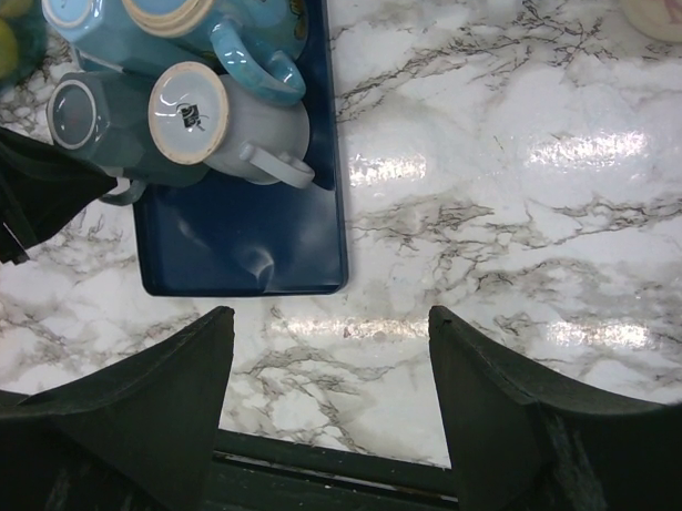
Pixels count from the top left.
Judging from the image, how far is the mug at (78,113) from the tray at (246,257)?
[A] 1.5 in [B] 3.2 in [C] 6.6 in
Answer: [C]
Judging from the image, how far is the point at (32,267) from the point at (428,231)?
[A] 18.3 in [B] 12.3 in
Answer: [A]
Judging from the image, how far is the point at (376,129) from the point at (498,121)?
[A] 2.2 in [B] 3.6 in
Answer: [B]
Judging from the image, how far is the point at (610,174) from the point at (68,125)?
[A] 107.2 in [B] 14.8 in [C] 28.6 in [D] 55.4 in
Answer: [B]
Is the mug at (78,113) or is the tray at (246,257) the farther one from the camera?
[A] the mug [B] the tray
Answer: [B]
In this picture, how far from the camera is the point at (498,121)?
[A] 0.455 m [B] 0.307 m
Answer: [B]
